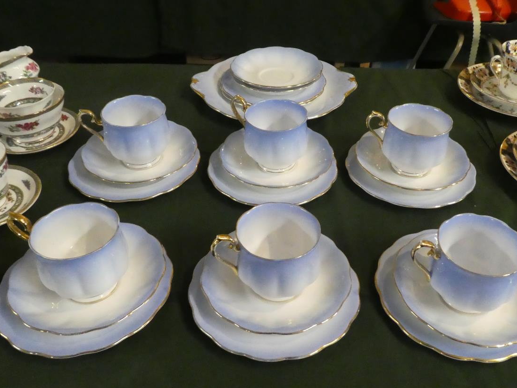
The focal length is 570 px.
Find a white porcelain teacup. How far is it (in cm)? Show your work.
Position in the image: (76, 250)
Edge pixels: (10, 213), (121, 275)
Span in pixels = sqrt((121 - 10)^2 + (275 - 213)^2) = 127 px
Real span: about 11.7 cm
Distance = focal length * real span / span in pixels = 570 * 11.7 / 127 = 52.5 cm
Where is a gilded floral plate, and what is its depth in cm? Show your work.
Position in the image: (423, 328)
Edge pixels: (376, 272), (501, 361)
Span in pixels = sqrt((501 - 376)^2 + (361 - 272)^2) = 153 px
Real span: about 13.8 cm
Distance = focal length * real span / span in pixels = 570 * 13.8 / 153 = 51.4 cm
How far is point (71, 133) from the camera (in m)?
0.731
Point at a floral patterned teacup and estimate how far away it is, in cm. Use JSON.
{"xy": [27, 122], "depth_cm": 69.3}
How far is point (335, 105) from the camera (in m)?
0.786
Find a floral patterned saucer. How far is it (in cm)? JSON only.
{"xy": [505, 103], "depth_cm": 77.2}
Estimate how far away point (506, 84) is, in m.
0.790
